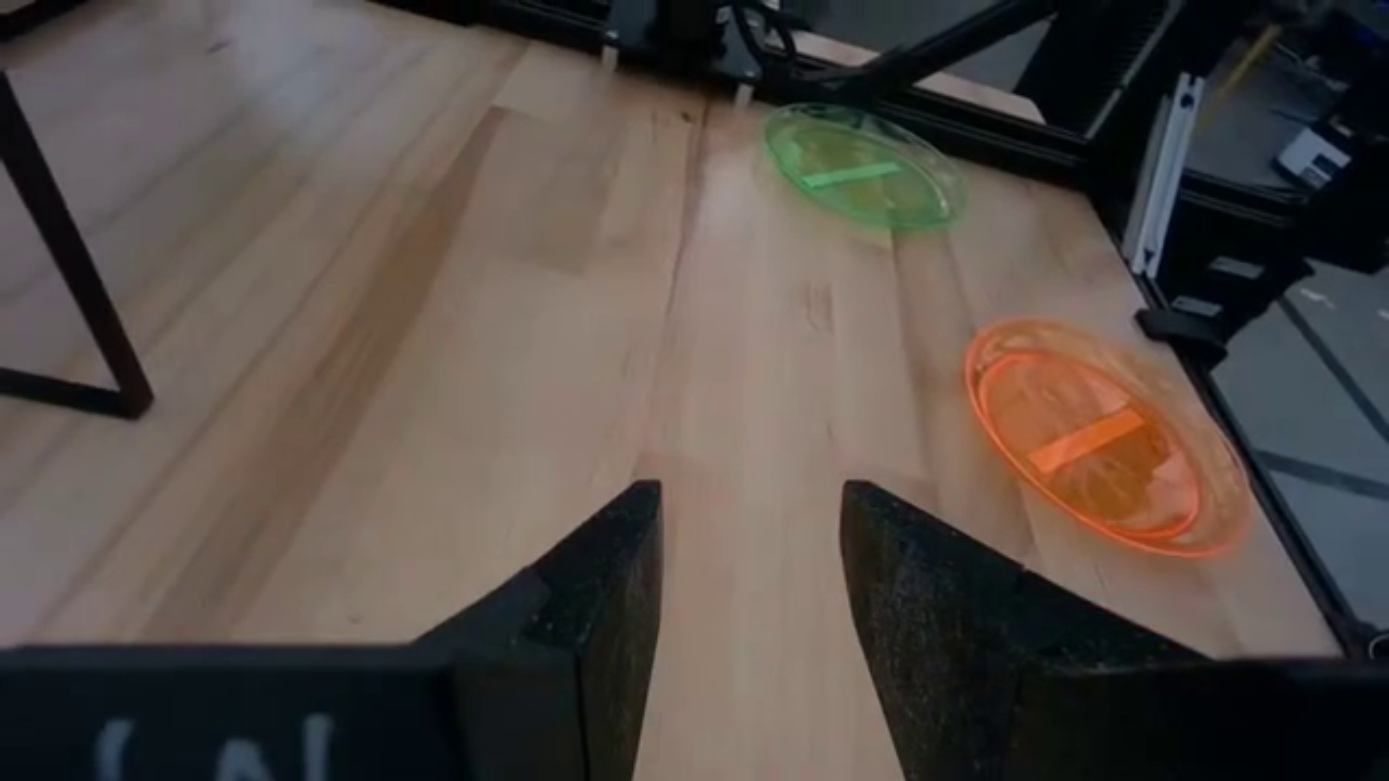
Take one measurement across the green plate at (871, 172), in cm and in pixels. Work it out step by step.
Physical size: about 15.9 cm
Edges: (768, 119), (958, 215)
Size in pixels = sqrt((958 - 768)^2 + (215 - 119)^2) = 213 px
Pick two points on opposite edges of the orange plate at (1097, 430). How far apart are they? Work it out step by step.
Physical size: about 15.9 cm
Edges: (966, 370), (1249, 511)
Size in pixels = sqrt((1249 - 966)^2 + (511 - 370)^2) = 316 px
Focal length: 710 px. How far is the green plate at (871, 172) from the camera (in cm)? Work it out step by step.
Distance from the camera = focal length * physical size / size in pixels = 710 * 15.9 / 213 = 53.0 cm
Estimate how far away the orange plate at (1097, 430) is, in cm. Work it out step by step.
Distance from the camera = focal length * physical size / size in pixels = 710 * 15.9 / 316 = 35.7 cm
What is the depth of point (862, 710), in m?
0.25
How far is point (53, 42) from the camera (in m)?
0.39
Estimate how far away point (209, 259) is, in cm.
31.4
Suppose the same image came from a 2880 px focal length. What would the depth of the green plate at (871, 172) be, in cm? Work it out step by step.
Distance from the camera = focal length * physical size / size in pixels = 2880 * 15.9 / 213 = 215.0 cm
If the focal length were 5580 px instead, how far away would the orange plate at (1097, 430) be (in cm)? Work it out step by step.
Distance from the camera = focal length * physical size / size in pixels = 5580 * 15.9 / 316 = 280.8 cm
